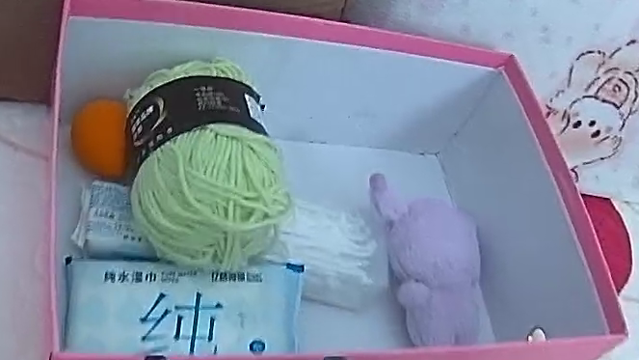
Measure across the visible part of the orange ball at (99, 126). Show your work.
True size: about 4.6 cm
Edges: (99, 99), (99, 176)
Apparent size = 176 - 99 = 77 px
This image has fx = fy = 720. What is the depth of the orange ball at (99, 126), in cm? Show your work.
Depth = focal length * true size / apparent size = 720 * 4.6 / 77 = 43.0 cm
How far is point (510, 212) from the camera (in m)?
0.440
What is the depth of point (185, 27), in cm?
39.4
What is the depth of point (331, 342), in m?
0.408
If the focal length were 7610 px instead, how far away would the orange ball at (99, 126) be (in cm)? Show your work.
Depth = focal length * true size / apparent size = 7610 * 4.6 / 77 = 454.6 cm
